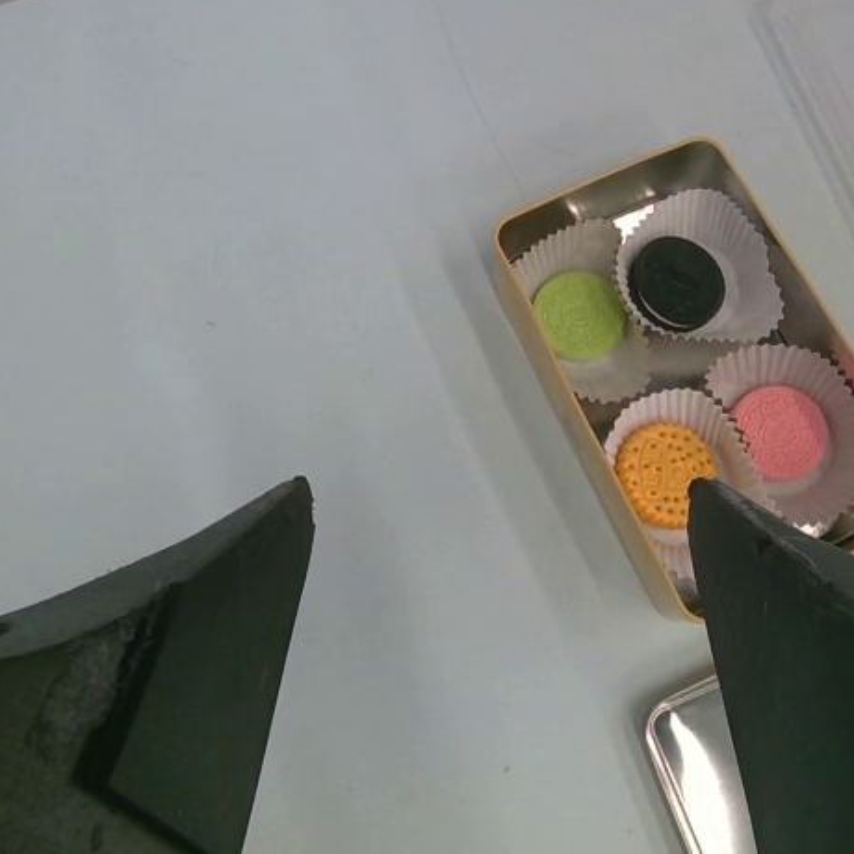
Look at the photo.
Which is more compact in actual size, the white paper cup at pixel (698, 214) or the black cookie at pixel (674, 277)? black cookie
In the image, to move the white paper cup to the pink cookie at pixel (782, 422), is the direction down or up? down
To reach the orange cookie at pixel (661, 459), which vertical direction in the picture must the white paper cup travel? down
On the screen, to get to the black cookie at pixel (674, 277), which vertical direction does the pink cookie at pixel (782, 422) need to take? up
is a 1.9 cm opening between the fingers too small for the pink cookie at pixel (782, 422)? Yes.
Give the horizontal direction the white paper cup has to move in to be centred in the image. left
